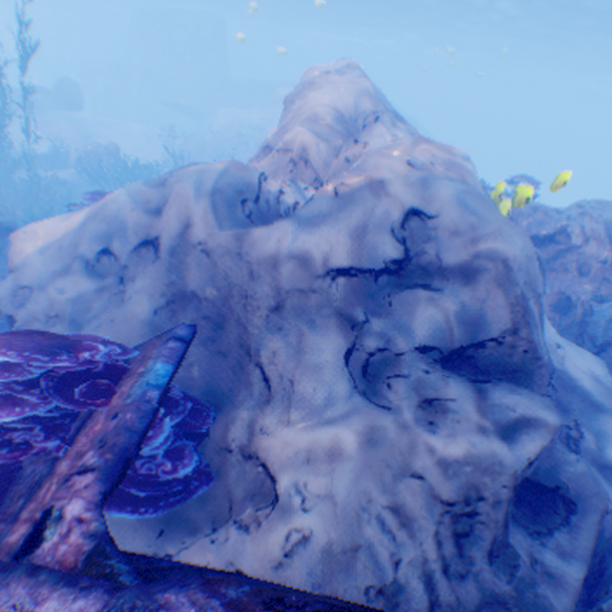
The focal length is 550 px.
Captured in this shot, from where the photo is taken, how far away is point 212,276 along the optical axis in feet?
21.9

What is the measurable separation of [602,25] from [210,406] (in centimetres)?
4237

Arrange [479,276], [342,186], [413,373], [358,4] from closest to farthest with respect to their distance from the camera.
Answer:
[413,373], [479,276], [342,186], [358,4]

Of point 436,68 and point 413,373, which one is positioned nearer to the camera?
point 413,373

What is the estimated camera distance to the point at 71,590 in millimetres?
2860

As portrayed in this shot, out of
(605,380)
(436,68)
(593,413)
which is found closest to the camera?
(593,413)

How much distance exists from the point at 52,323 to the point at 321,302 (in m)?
3.91

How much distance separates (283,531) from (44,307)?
198 inches

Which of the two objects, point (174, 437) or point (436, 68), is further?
point (436, 68)

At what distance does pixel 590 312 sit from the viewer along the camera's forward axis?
9.83 m

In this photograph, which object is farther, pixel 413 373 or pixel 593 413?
pixel 593 413

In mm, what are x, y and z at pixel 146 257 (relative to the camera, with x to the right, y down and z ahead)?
(-2064, -583, 7441)

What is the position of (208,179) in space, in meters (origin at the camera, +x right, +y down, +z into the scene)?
(-1.19, -1.52, 7.16)

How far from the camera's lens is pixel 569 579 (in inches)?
189

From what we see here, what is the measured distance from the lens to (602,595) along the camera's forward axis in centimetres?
383

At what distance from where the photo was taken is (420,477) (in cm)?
465

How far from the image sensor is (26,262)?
8226mm

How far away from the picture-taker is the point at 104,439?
13.4 ft

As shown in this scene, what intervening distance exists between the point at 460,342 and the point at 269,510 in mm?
2525

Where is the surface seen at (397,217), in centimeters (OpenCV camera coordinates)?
(99, -91, 601)

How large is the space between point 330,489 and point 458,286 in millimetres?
2485

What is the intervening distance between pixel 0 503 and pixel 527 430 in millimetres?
4537

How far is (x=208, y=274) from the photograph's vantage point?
22.0ft
